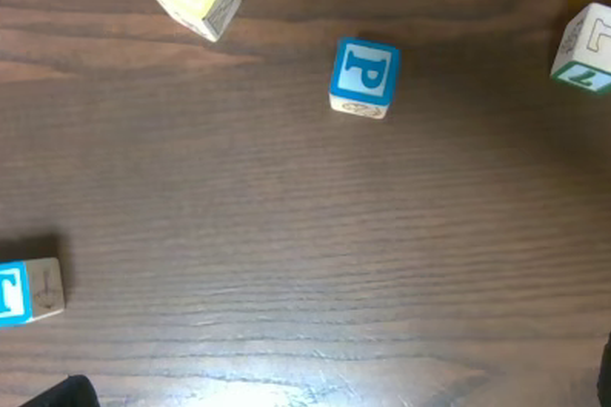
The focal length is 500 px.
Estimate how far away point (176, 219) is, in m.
0.275
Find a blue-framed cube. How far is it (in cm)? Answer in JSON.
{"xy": [368, 60], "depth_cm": 24.4}
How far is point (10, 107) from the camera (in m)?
0.276
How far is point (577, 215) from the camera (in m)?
0.274
